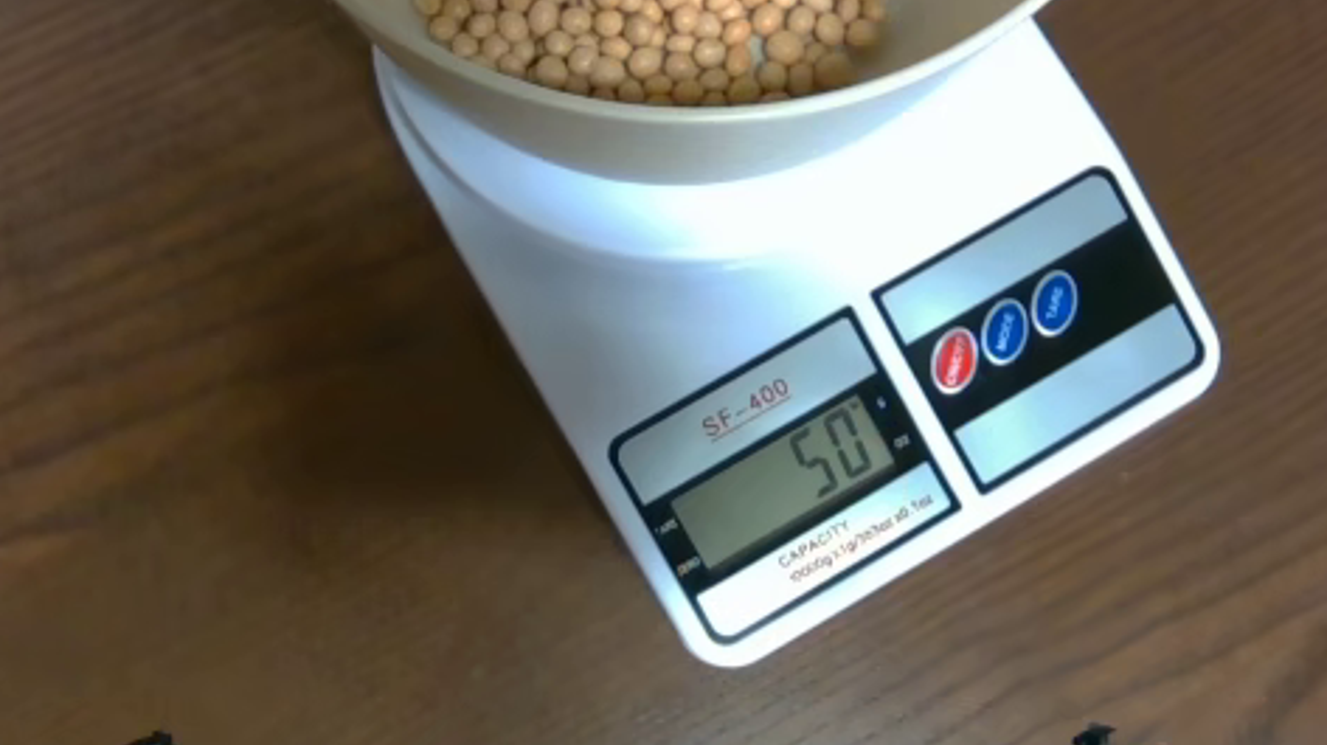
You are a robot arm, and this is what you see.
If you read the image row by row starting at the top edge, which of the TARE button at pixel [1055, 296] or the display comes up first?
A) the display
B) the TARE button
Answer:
B) the TARE button
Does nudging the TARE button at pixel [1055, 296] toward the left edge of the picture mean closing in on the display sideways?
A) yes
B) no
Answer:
A) yes
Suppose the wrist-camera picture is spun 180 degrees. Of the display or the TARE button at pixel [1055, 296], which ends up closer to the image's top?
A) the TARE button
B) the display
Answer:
B) the display
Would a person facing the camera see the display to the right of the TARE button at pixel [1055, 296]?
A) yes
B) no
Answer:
A) yes
